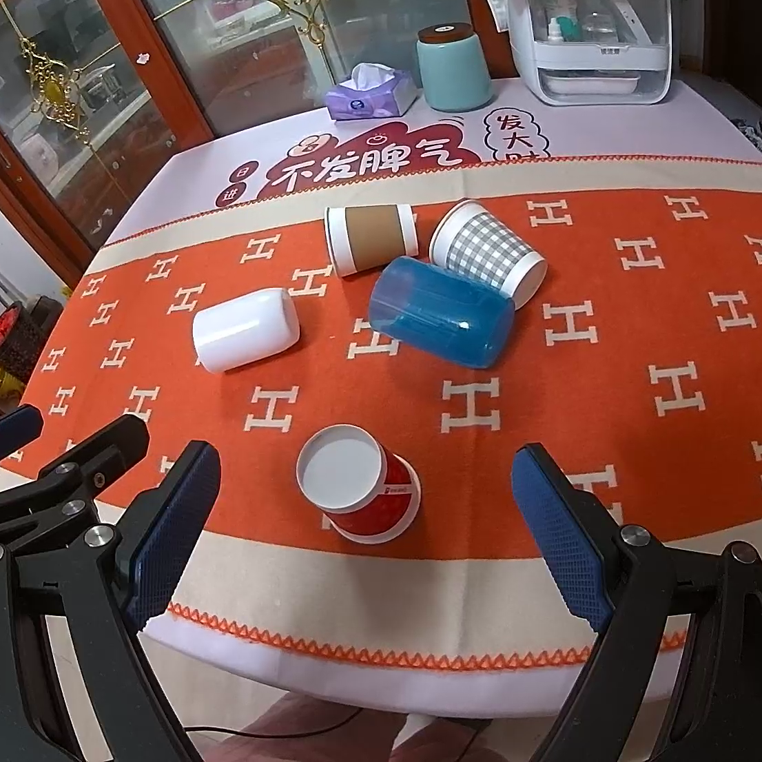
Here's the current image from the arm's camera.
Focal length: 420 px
[request] Okay, and how long is the blue cup at column 448, row 315?
[reply] roughly 4.4 in
[request] How wide is the white cup at column 249, row 328, so I know how far to open the claw?
[reply] roughly 2.4 in
[request] the blue cup at column 448, row 315 how wide
[reply] roughly 2.6 in
[request] Give me the range from the camera to the red paper cup at column 368, row 490.
[reply] roughly 9.0 in
[request] Give the 3D distance separating the blue cup at column 448, row 315 and the white cup at column 249, row 328.
[reply] roughly 7.0 in
